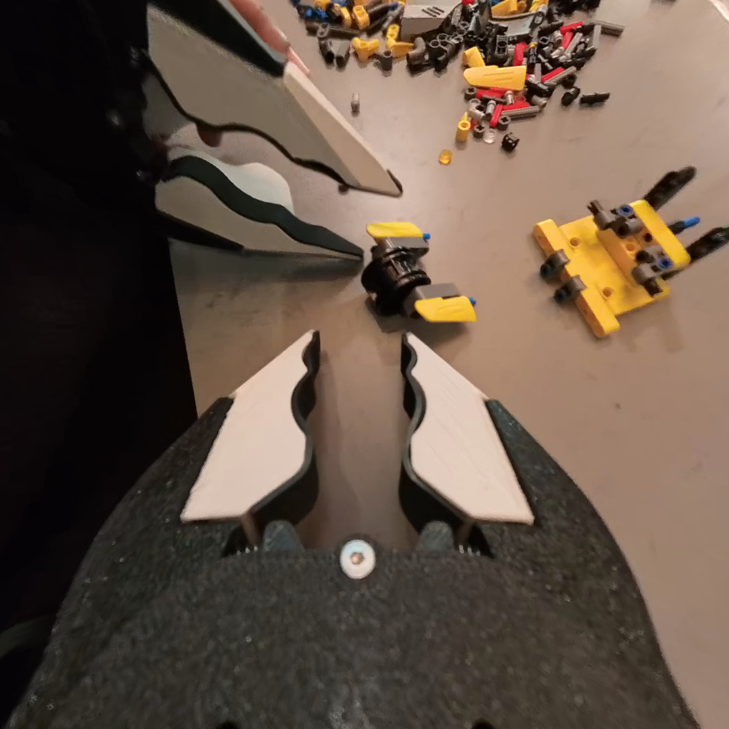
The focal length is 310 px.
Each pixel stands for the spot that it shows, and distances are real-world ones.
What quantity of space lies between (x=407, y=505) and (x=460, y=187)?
190 mm

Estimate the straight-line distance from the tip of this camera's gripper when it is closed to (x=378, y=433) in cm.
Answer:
4.9

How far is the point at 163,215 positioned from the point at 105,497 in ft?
0.453

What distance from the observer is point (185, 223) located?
5.91 inches

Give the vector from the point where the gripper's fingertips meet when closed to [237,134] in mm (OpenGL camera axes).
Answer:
(-90, 148, -64)

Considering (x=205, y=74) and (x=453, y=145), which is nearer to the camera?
(x=205, y=74)

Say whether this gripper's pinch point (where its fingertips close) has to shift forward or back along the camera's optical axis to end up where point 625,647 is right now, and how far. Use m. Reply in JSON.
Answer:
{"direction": "back", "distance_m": 0.107}

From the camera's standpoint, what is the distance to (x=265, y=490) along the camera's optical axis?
0.220 ft

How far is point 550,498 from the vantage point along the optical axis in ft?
0.216

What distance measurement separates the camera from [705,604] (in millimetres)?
124

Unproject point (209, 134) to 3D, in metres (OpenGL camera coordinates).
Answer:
(-0.088, 0.130, -0.172)

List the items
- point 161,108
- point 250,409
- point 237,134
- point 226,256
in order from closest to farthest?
point 250,409 < point 161,108 < point 226,256 < point 237,134

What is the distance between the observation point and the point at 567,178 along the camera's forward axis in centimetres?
18.5

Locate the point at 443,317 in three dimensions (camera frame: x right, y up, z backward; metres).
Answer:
(0.037, 0.022, -0.144)

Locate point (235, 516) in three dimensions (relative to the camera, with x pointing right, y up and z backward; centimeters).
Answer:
(-2.6, -3.1, -6.2)

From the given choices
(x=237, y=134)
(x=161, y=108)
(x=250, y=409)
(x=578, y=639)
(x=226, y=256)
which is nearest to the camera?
(x=578, y=639)

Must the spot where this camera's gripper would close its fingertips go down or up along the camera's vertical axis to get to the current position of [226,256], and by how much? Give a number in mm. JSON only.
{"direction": "up", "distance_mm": 52}

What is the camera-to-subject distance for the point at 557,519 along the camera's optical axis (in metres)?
0.062

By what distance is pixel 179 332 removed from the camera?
0.594 ft

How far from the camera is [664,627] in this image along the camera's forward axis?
0.403 ft

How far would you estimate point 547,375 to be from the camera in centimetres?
15.4

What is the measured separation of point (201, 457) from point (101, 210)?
0.554ft

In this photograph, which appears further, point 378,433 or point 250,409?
point 378,433

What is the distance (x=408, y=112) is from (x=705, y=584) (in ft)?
0.975

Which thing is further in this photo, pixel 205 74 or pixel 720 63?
pixel 720 63

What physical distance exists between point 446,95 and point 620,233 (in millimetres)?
151

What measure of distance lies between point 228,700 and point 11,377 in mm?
141
